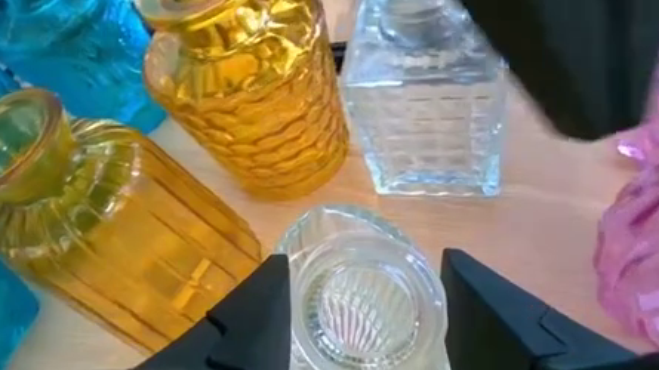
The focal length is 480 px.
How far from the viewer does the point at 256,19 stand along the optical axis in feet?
0.546

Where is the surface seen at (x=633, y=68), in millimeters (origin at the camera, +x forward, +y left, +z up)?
(63, -39, 15)

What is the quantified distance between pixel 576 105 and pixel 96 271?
0.448 feet

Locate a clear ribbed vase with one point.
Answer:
(356,324)

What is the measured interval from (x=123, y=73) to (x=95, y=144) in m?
0.111

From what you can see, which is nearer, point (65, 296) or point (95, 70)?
point (65, 296)

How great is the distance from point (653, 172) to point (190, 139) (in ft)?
0.705

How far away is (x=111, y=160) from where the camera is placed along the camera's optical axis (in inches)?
5.50

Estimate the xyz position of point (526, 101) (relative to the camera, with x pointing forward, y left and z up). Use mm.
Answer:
(220, -89, 38)

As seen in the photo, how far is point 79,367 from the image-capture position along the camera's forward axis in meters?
0.210

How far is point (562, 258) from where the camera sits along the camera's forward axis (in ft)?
0.591

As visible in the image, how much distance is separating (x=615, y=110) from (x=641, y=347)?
129 millimetres

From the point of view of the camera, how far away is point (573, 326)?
7.1 centimetres

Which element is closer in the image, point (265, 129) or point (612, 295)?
point (612, 295)

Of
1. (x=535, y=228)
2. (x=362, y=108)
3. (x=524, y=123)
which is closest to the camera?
(x=362, y=108)

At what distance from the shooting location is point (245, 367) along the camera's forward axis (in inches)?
2.36

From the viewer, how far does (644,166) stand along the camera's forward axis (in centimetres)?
18.6

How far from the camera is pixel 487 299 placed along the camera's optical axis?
0.261 ft
